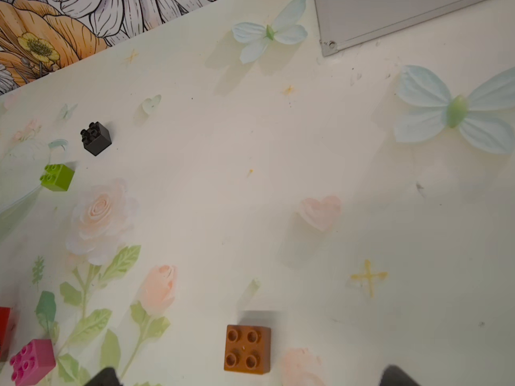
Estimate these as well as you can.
From the camera's view, to catch the orange-brown brick at (249, 340) before it topples sideways into the magenta-pink brick at (32, 363), put the support on its left or right side? -> left
For an observer way out past the orange-brown brick at (249, 340) and the lime-green brick at (58, 174), facing the camera, which would be the foreground object, the lime-green brick at (58, 174) or the orange-brown brick at (249, 340)? -> the lime-green brick
Dragging both straight at the camera, does the lime-green brick at (58, 174) reach it before the orange-brown brick at (249, 340)? -> no
Which side of the image has the lime-green brick at (58, 174) in it, left or right? -> left
If paint floods the photo upward from the bottom, does the orange-brown brick at (249, 340) stay clear of it longer than the lime-green brick at (58, 174)? -> no
